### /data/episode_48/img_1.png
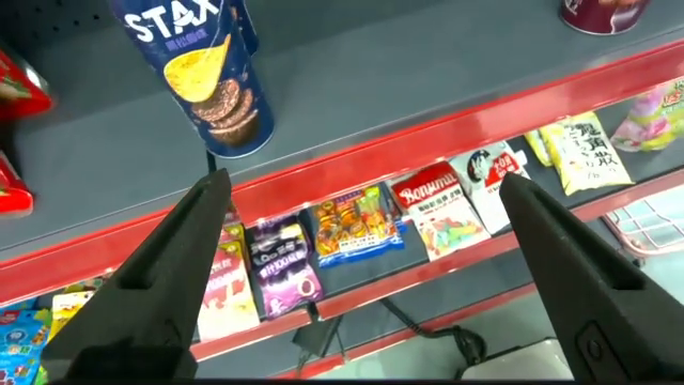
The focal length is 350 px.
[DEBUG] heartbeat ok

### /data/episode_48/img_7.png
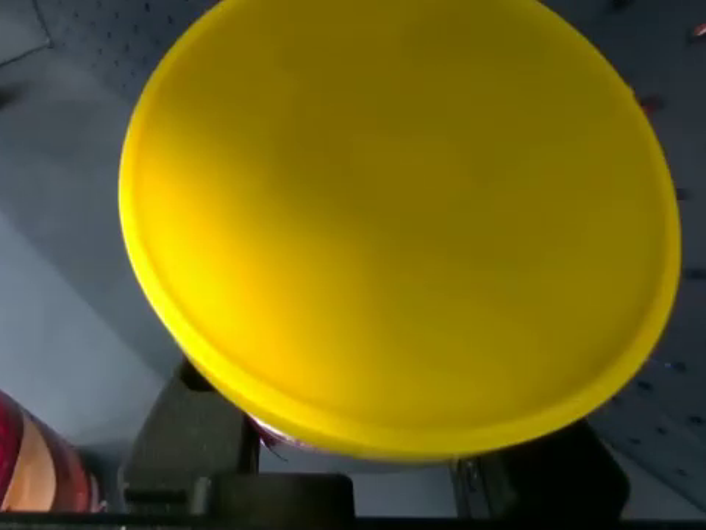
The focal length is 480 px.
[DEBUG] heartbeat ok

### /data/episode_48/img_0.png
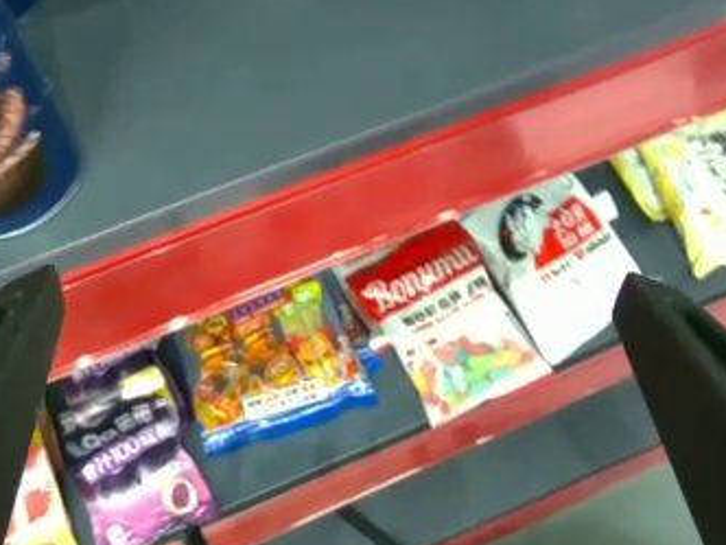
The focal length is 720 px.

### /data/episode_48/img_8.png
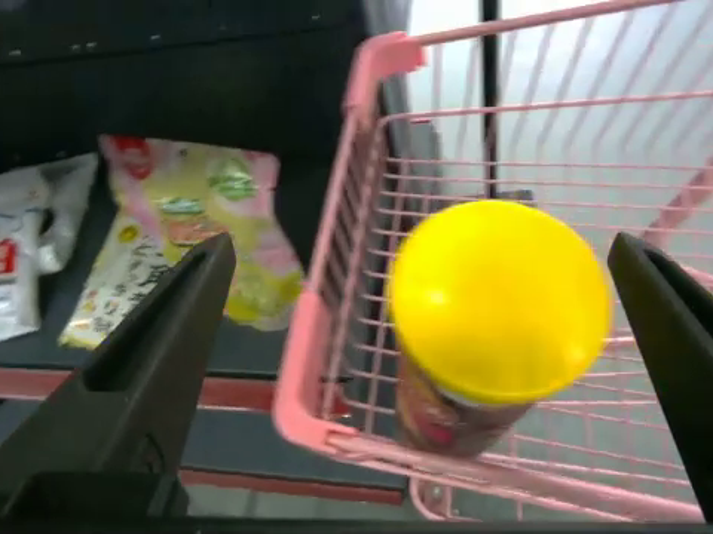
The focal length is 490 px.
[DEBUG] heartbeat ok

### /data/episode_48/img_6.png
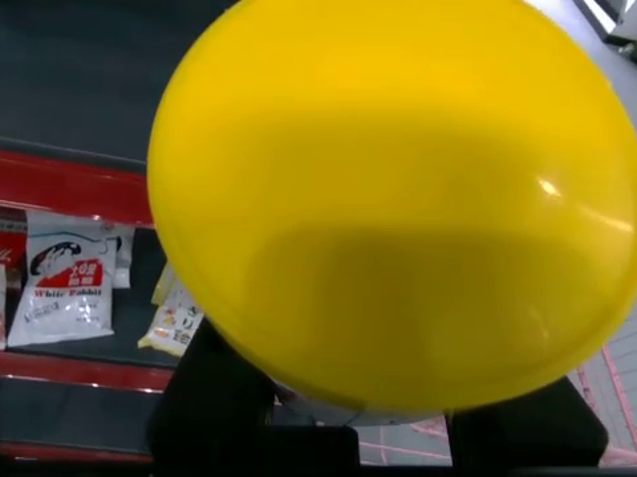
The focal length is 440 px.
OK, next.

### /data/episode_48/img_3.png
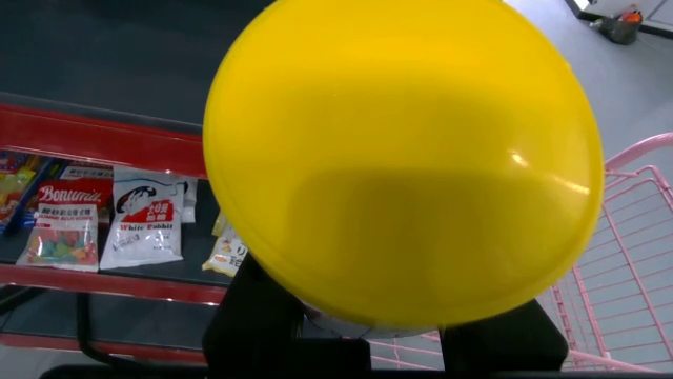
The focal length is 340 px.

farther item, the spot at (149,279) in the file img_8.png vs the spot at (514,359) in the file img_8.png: spot at (149,279) in the file img_8.png
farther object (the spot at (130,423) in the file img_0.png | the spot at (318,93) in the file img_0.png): spot at (130,423) in the file img_0.png
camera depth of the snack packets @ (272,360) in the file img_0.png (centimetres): 65
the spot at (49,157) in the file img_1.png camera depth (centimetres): 33
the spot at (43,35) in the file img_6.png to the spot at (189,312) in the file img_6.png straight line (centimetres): 41
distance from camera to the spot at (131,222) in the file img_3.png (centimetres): 63
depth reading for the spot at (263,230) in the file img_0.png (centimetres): 28
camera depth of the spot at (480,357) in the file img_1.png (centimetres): 96
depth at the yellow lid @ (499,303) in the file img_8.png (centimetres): 13
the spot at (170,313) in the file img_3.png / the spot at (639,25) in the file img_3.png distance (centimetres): 359
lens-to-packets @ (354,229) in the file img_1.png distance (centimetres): 66
